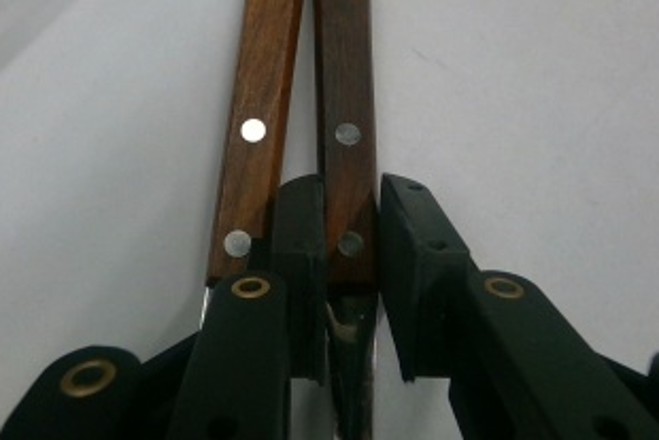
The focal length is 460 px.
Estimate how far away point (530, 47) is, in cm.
13.4
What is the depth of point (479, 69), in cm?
13.1
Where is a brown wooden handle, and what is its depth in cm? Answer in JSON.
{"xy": [273, 13], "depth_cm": 12.4}
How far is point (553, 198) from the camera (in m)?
0.12
